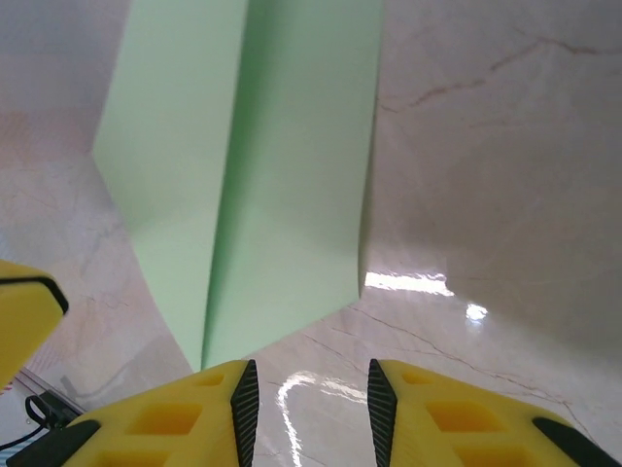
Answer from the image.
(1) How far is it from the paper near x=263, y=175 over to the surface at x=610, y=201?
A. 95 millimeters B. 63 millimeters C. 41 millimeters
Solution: A
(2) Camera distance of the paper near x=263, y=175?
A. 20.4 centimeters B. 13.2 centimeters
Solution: B
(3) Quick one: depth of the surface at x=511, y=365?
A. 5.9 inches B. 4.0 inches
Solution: B
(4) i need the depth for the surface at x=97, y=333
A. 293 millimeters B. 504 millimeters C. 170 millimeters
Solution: A
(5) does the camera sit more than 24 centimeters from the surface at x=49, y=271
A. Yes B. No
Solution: A
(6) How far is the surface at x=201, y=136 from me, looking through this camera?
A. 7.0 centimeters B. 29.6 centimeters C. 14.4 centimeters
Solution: C
